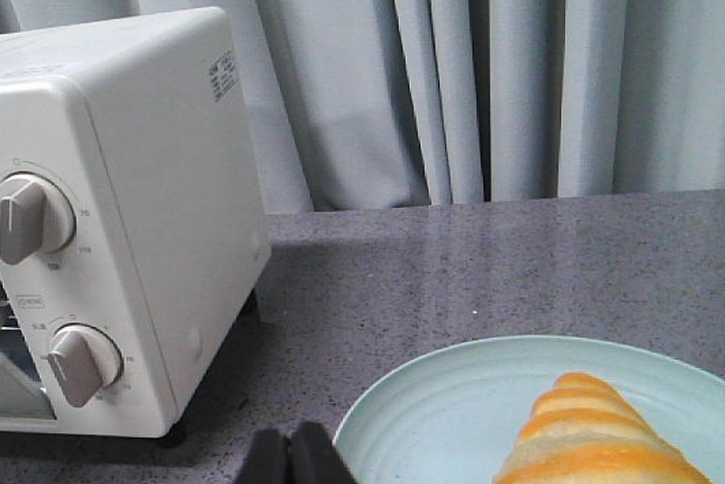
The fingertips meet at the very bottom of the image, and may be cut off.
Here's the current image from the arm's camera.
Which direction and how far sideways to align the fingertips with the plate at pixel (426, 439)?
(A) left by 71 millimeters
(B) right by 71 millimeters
(B) right by 71 millimeters
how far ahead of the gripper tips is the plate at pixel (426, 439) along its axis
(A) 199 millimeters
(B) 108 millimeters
(A) 199 millimeters
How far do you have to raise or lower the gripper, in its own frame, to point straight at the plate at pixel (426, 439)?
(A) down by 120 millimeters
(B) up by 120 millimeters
(A) down by 120 millimeters
